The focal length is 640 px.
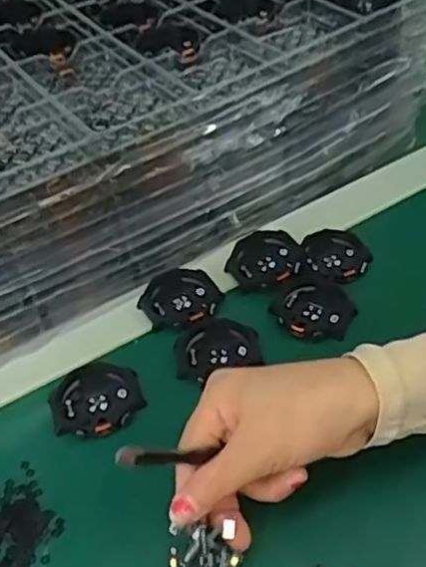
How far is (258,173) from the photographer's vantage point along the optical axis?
18.30 inches

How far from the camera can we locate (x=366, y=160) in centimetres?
53.2

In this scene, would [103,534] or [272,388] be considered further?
[103,534]

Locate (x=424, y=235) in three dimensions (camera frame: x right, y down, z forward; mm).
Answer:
(182, -41, 540)

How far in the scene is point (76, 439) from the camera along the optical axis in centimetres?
37.6

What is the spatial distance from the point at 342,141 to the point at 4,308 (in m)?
0.279

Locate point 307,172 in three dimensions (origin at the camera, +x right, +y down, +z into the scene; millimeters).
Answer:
(74, -85, 499)

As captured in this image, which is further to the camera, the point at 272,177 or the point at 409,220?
the point at 409,220

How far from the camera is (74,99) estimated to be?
429 mm

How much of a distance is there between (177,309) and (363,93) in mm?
209

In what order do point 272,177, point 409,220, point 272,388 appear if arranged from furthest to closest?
1. point 409,220
2. point 272,177
3. point 272,388

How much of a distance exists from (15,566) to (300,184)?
1.090ft

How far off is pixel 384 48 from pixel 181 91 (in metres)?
0.152

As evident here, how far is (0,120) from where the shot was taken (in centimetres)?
43.1

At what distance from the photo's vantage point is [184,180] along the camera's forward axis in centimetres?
43.1

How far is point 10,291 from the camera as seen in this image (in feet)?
1.328

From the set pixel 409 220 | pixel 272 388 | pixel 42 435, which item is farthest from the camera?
pixel 409 220

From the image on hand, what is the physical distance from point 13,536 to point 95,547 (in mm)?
45

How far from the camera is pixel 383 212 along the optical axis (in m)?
0.521

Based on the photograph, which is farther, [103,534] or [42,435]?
[42,435]

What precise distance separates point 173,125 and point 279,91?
0.259 feet

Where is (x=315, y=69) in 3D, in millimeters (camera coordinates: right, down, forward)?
(71, -145, 443)

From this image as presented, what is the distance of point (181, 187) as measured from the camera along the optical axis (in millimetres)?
432
